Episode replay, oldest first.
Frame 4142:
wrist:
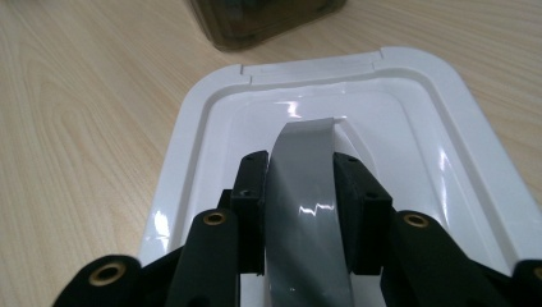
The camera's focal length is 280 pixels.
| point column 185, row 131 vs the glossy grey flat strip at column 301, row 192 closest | The glossy grey flat strip at column 301, row 192. |
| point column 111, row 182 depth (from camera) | 0.165 m. |
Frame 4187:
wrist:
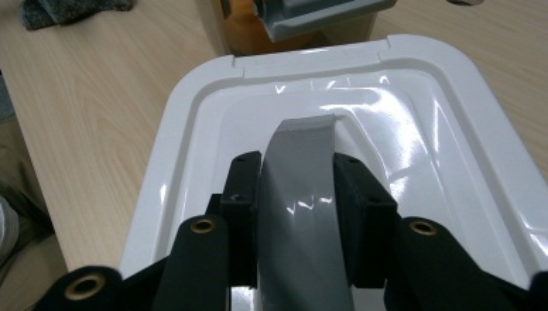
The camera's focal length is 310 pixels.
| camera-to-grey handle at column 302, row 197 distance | 0.087 m. |
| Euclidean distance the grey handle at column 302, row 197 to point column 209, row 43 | 0.331 m. |
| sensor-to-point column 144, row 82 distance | 0.333 m. |
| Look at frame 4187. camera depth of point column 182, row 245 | 0.062 m. |
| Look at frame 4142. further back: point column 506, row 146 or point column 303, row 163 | Point column 506, row 146. |
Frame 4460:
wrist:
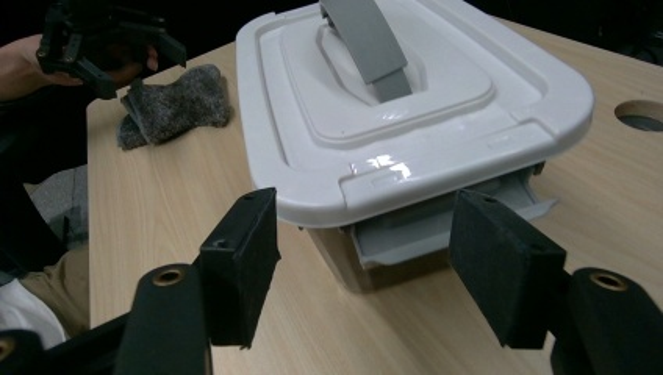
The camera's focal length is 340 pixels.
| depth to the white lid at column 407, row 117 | 0.180 m. |
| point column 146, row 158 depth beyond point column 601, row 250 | 0.183 m. |
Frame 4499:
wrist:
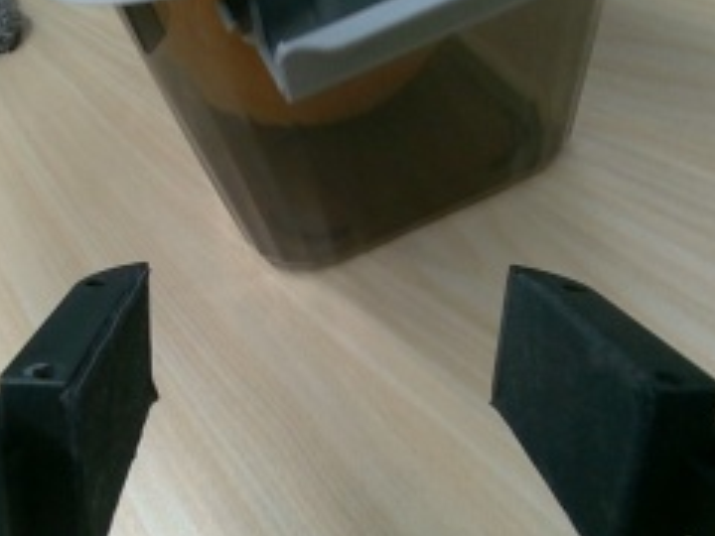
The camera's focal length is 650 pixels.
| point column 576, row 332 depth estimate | 0.085 m. |
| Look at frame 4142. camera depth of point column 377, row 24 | 0.214 m. |
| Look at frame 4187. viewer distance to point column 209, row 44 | 0.368 m. |
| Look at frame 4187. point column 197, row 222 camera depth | 0.070 m. |
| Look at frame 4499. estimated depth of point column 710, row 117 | 0.250 m. |
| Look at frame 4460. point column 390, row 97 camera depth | 0.200 m. |
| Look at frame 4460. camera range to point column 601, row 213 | 0.259 m. |
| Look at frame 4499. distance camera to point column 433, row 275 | 0.224 m. |
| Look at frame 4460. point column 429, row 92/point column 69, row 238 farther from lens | Point column 69, row 238. |
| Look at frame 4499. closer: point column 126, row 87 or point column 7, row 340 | Point column 7, row 340. |
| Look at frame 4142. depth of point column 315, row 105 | 0.177 m. |
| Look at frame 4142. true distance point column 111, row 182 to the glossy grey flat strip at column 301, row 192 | 0.131 m. |
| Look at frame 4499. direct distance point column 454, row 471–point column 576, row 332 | 0.107 m. |
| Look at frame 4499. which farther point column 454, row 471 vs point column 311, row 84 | Point column 454, row 471. |
